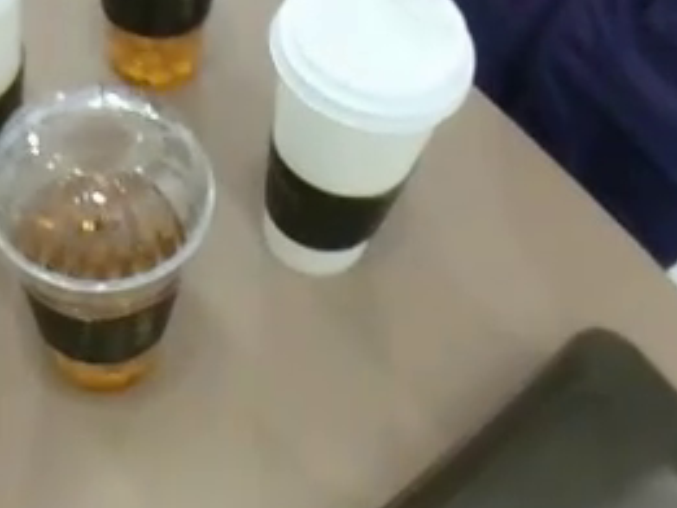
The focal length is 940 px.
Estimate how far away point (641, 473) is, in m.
0.49
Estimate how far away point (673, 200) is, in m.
0.64
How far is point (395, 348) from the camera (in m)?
0.51
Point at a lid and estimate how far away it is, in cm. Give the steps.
Position in the image: (369, 42)
Edge pixels: (271, 46), (470, 46)
Span in pixels = 470 − 271 = 199 px
Real span ≈ 8.7 cm
Depth = focal length × real span / span in pixels = 940 × 8.7 / 199 = 41.1 cm
